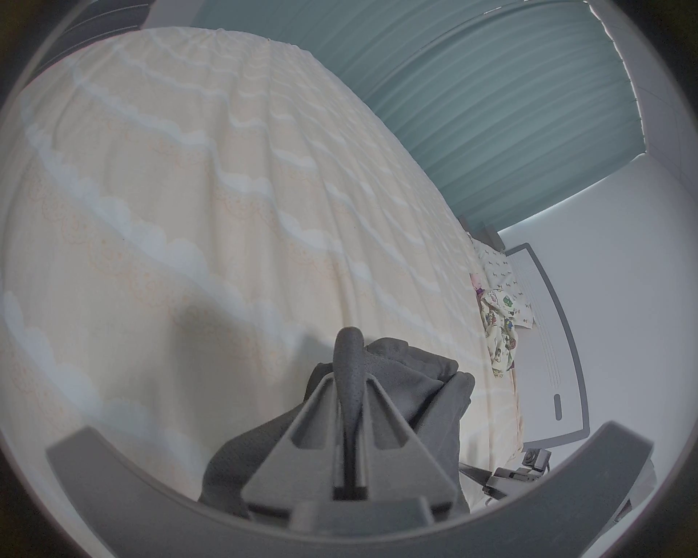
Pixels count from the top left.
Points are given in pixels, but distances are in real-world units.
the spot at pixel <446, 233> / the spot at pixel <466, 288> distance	21 cm
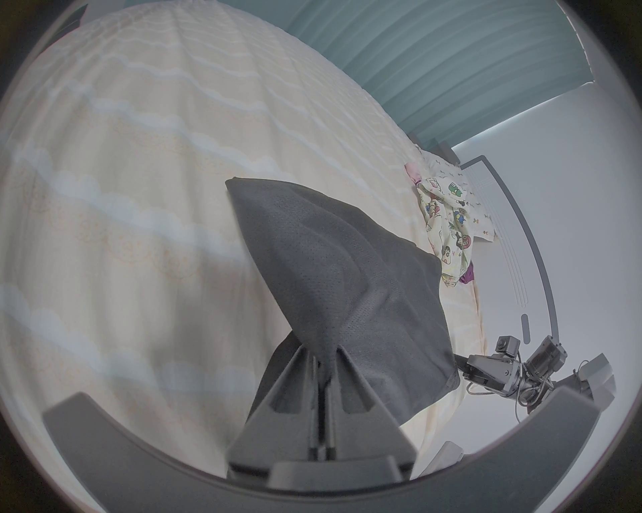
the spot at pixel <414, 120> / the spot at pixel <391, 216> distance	151 cm
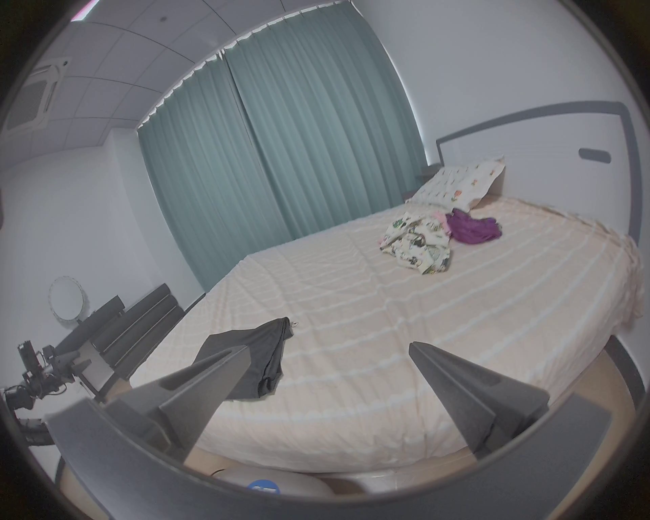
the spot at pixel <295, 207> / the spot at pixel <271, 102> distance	115 cm
